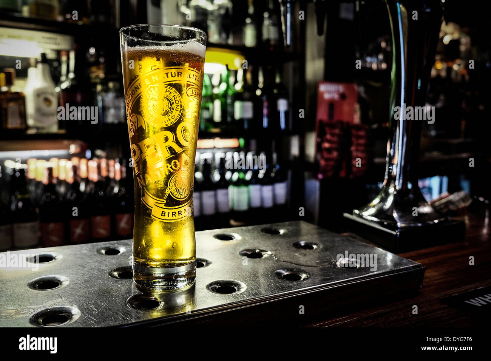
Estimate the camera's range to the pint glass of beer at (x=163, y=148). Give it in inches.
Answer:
20.0 inches.
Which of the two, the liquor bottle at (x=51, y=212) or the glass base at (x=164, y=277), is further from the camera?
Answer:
The liquor bottle.
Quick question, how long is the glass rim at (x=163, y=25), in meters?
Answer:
0.079 meters.
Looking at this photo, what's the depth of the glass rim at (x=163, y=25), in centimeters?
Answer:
51.0 centimeters.
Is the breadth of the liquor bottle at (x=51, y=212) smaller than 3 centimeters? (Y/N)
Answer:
N.
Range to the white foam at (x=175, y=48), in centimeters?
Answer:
49.7 centimeters.
